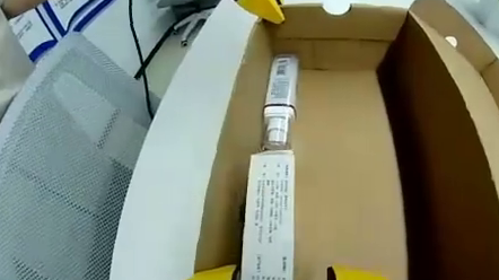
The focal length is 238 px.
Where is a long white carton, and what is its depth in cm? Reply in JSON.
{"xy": [268, 247], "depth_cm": 11.5}
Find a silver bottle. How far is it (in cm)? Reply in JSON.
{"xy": [279, 101], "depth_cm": 21.0}
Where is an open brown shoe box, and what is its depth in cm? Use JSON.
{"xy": [220, 191], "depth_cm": 13.0}
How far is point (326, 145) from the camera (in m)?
0.21
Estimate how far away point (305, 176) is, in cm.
20.3
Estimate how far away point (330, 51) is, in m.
0.24
